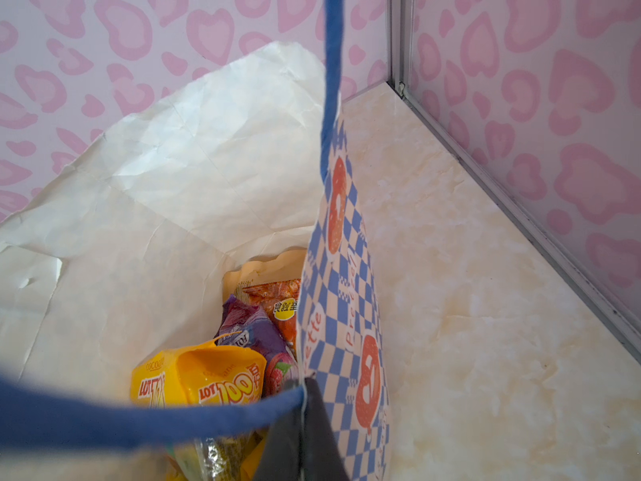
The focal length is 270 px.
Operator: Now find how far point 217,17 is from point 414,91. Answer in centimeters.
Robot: Around 38.3 centimetres, point to point.
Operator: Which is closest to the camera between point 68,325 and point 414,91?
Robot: Point 68,325 sits closer.
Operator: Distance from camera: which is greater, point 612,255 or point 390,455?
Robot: Point 612,255 is deeper.
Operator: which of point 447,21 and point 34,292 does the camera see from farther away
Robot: I think point 447,21.
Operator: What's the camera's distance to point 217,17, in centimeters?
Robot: About 39.6 centimetres from the camera.
